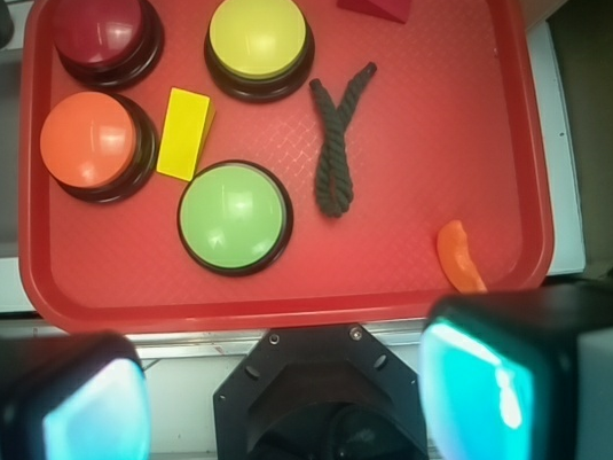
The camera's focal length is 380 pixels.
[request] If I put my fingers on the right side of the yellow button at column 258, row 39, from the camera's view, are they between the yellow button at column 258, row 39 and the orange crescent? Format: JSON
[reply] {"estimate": "yes"}
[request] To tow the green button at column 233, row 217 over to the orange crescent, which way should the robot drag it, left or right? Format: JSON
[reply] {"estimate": "right"}
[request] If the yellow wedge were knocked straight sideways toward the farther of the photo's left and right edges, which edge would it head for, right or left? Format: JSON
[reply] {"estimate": "right"}
